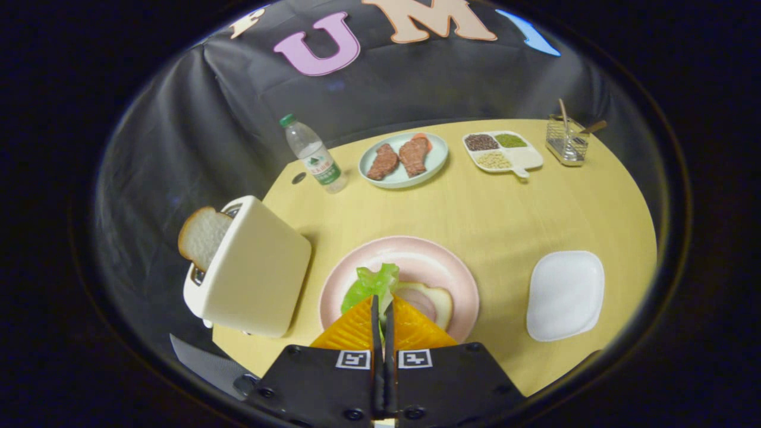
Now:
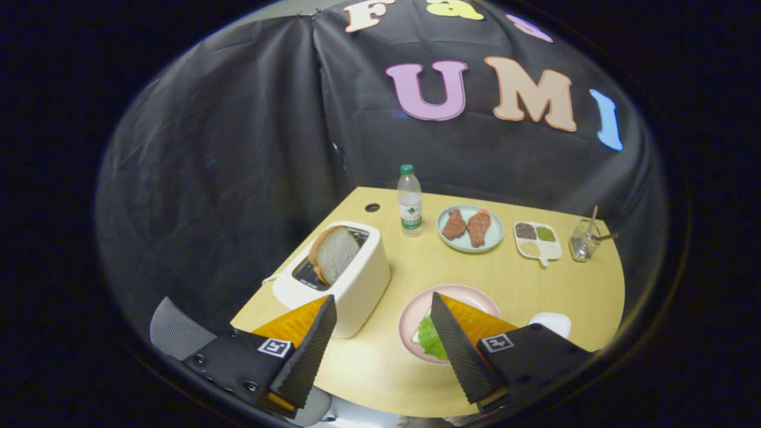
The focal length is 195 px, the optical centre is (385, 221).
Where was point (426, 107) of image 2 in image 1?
[323, 62]
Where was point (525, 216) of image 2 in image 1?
[476, 128]
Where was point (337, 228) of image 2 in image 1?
[202, 211]
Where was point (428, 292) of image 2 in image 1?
[355, 258]
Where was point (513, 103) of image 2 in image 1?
[409, 26]
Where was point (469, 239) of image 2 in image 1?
[405, 172]
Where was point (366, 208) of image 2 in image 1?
[293, 180]
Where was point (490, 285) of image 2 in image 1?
[447, 223]
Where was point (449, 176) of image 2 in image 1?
[374, 118]
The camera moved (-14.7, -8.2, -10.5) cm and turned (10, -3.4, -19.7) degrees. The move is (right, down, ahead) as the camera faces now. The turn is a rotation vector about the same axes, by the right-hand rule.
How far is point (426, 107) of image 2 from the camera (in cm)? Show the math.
In image 1: (323, 62)
Lens distortion: too large to triangulate
Depth by eye ≈ 61.9 cm
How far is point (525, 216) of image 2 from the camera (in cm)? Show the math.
In image 1: (476, 128)
Lens distortion: too large to triangulate
Depth by eye ≈ 58.2 cm
